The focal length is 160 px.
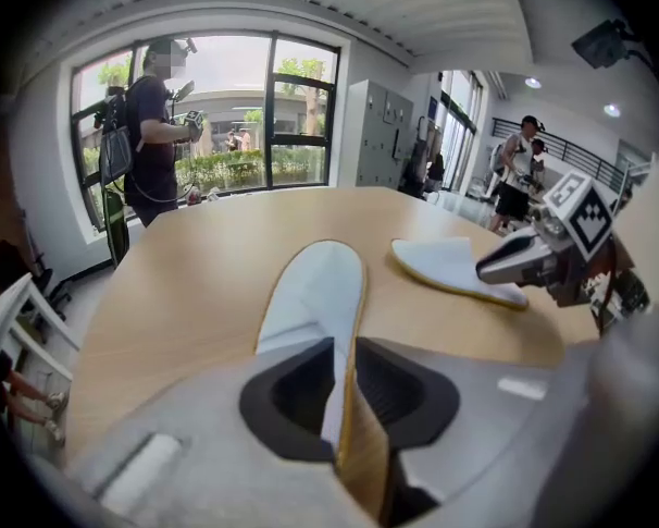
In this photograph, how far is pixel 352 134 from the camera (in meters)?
1.64

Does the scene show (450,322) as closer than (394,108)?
Yes

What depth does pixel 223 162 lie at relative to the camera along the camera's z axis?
5.364ft

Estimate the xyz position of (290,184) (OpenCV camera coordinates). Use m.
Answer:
(-0.572, -1.158, 2.216)

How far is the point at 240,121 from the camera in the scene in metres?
1.44

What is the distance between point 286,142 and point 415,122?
2.24 metres

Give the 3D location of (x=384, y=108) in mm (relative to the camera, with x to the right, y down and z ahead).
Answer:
(641, -1859, 1425)

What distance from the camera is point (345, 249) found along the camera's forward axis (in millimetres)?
243

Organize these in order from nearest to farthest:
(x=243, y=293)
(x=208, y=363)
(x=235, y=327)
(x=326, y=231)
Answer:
(x=208, y=363)
(x=235, y=327)
(x=243, y=293)
(x=326, y=231)

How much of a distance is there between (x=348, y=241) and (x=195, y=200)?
208.8 centimetres

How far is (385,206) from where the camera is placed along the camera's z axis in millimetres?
505

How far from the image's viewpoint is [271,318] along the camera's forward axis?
0.15 metres

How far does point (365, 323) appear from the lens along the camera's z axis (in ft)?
0.53

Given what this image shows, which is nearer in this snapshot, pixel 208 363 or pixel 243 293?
pixel 208 363

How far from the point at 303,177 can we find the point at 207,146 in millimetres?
1377

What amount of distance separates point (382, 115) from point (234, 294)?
7.695 ft

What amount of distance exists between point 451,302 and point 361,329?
0.438 ft

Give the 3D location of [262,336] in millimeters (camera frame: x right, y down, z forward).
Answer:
(-59, 65, 134)

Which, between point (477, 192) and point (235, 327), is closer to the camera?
point (235, 327)

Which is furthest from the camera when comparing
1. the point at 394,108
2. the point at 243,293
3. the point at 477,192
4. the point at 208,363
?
the point at 477,192

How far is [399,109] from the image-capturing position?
1503 millimetres

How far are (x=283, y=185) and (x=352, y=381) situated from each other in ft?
8.10

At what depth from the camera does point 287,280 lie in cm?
18.5
